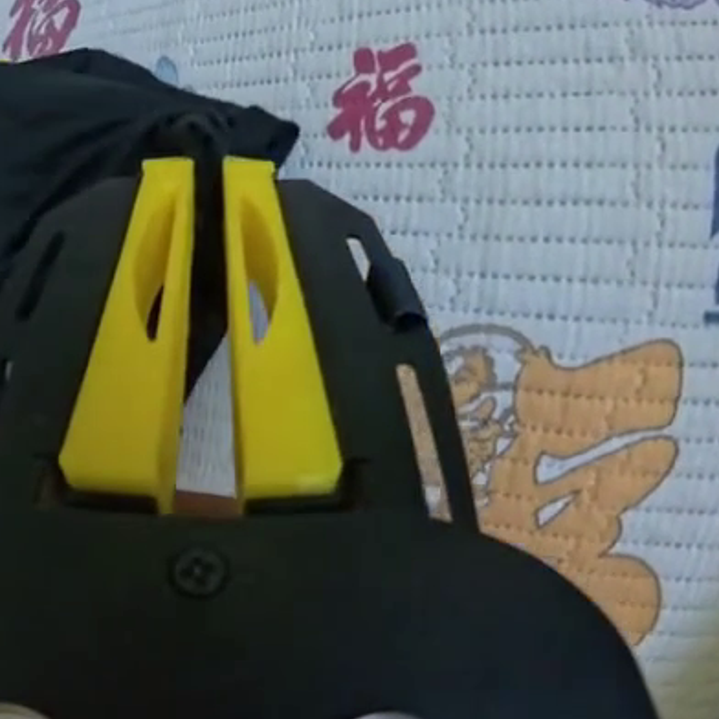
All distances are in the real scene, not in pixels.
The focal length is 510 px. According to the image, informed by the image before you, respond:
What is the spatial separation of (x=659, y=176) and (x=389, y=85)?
0.340 ft

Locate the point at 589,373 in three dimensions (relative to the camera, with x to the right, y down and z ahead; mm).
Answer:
(77, 9, 173)

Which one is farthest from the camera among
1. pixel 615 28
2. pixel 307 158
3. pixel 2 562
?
pixel 307 158

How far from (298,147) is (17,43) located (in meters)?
0.258

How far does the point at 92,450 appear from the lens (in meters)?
0.062

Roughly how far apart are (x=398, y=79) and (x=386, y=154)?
0.098 ft

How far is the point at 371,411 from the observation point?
0.075 m

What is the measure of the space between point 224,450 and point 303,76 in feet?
0.548

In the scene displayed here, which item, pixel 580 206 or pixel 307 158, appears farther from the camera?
pixel 307 158

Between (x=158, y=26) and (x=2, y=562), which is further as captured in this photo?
(x=158, y=26)

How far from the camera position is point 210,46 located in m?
0.202

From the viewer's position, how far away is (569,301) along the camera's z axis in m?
0.171

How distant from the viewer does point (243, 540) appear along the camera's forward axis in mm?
57

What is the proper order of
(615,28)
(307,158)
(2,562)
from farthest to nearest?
1. (307,158)
2. (615,28)
3. (2,562)

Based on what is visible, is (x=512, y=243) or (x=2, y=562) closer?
(x=2, y=562)

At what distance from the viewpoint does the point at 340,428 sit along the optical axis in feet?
0.240

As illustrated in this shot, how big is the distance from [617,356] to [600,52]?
10.1 centimetres

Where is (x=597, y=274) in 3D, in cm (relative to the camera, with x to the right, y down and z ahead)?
(8.0, -2.3, 16.7)

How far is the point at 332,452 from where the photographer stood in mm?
71

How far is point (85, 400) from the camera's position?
0.066 metres

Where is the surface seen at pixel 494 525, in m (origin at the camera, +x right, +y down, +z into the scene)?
(0.050, 0.061, 0.190)

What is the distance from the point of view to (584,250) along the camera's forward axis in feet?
0.548
